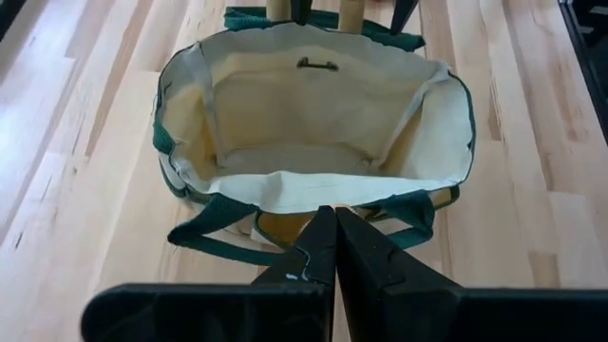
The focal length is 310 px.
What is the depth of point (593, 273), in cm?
31.2
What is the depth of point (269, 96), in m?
0.253
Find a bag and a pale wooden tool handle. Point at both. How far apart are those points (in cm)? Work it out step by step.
Bag: pixel (311, 119), depth ~ 28.6 cm
Pale wooden tool handle: pixel (349, 28), depth ~ 21.2 cm
Gap in the image plane ~ 5.6 cm
Depth gap = 28.6 - 21.2 = 7.4 cm
Straight-line distance = sqrt(gap in the image plane**2 + depth gap**2) = sqrt(5.6**2 + 7.4**2) = 9.3 cm
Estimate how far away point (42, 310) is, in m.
0.250
